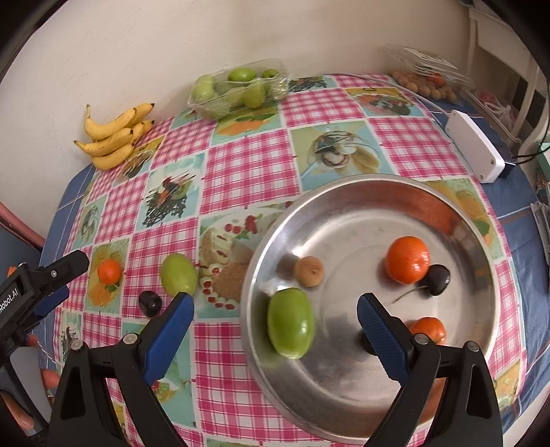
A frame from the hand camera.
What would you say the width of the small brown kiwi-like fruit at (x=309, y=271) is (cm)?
2.5 centimetres
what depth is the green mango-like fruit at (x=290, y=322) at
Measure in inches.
5.6 inches
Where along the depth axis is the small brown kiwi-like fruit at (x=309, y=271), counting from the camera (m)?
0.165 metres
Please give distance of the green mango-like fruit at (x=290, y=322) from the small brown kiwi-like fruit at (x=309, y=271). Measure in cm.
4.4 centimetres
